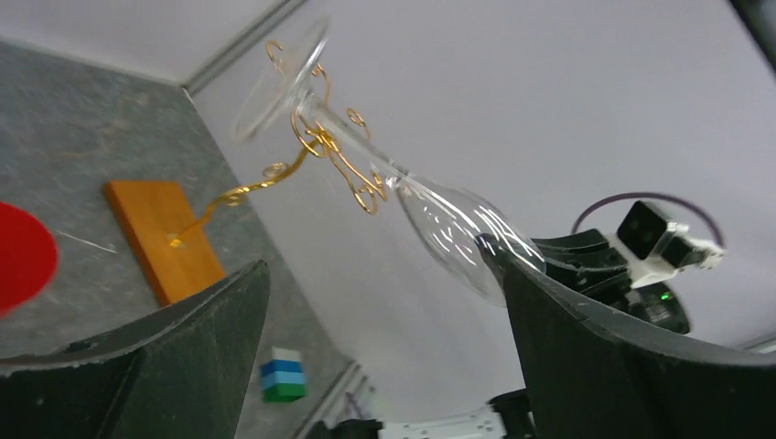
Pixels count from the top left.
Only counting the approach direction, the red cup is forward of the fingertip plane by 0.10 m.
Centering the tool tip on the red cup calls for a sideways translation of 0.28 m left.
